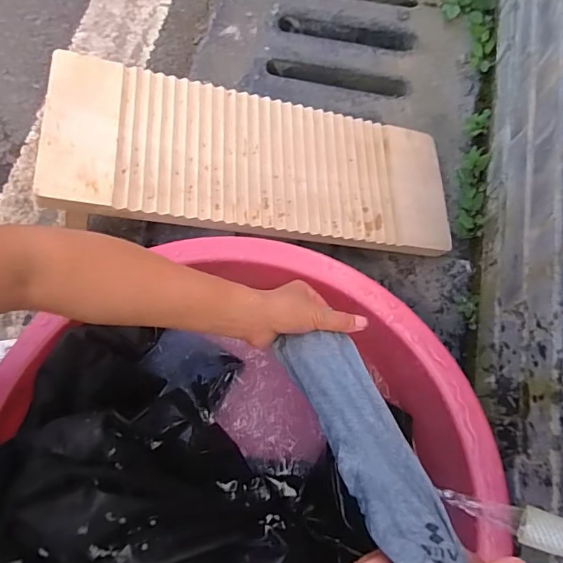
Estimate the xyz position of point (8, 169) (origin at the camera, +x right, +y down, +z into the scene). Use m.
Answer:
(-0.440, -0.181, 0.727)

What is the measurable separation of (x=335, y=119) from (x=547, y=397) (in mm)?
443

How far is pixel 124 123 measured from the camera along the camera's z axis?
0.551m

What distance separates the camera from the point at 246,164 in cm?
60.2

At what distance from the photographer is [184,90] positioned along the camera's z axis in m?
0.600

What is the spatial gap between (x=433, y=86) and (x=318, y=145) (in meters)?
0.299

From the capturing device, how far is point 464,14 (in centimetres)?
84.7

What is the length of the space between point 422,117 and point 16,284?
0.696 m

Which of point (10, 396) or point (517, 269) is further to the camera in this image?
point (517, 269)

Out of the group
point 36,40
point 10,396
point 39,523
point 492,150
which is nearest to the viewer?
point 39,523

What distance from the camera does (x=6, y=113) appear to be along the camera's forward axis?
0.759 meters

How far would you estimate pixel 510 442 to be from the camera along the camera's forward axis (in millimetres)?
498

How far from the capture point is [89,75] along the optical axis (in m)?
0.547

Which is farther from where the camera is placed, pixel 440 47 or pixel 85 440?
pixel 440 47

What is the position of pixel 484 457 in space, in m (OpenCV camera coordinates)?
(0.199, 0.173, 0.477)

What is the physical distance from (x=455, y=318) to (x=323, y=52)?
1.669 feet

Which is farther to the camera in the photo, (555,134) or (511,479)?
(555,134)

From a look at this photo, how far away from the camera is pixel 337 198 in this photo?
64.3 centimetres

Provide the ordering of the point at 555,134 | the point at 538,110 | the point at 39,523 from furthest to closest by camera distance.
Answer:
the point at 538,110 > the point at 555,134 > the point at 39,523

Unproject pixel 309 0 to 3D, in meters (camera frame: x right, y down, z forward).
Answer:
(0.049, -0.517, 0.860)

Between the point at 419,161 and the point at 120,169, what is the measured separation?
1.440 feet

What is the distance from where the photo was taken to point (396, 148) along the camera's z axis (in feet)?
2.320

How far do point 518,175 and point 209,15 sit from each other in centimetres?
59.8
